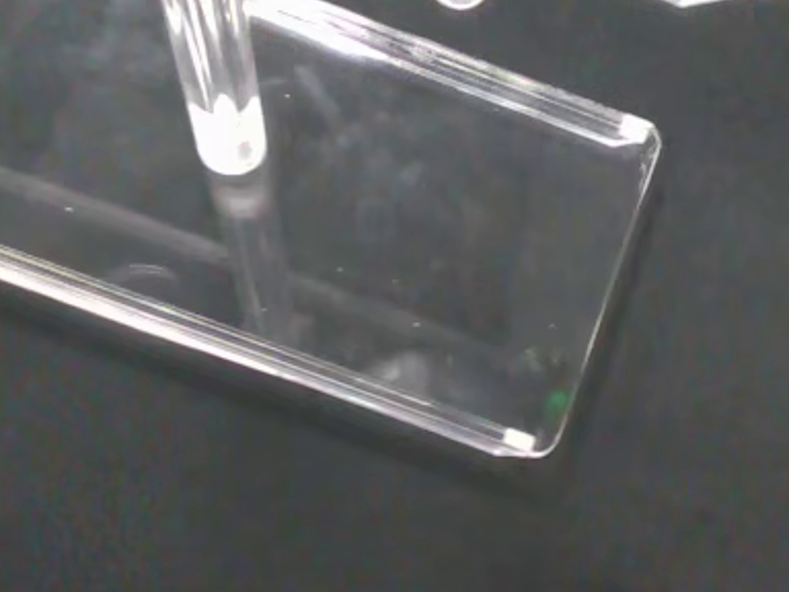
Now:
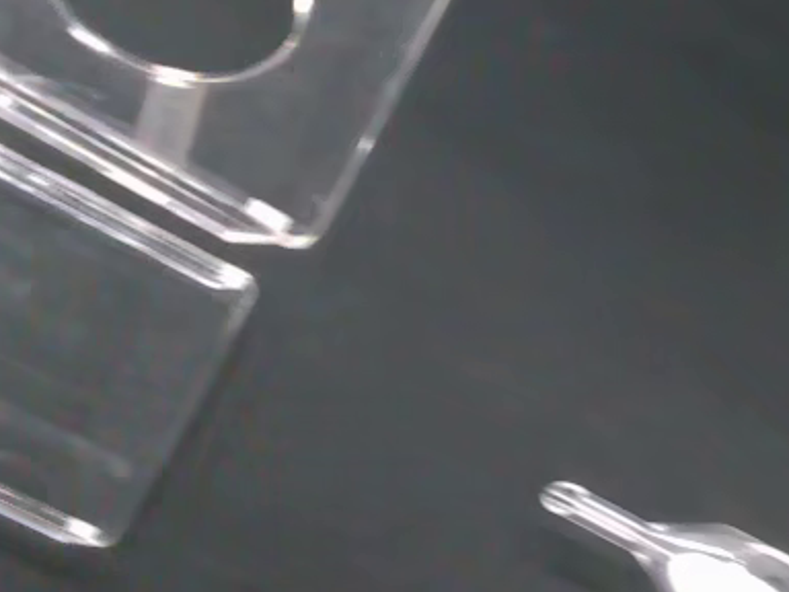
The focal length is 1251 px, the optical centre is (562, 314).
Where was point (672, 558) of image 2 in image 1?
out of view
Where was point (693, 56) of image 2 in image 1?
out of view
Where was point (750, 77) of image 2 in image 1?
out of view
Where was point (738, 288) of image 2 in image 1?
out of view
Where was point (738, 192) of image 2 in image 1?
out of view
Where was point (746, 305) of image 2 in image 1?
out of view
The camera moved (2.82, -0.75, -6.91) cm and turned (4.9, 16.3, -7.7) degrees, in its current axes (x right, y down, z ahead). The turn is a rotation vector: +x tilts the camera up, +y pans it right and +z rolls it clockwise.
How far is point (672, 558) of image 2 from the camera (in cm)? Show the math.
Match in image 1: out of view, so can't triangulate
Depth ≈ 42.5 cm
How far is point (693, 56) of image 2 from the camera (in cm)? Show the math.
Match in image 1: out of view, so can't triangulate
Depth ≈ 53.5 cm
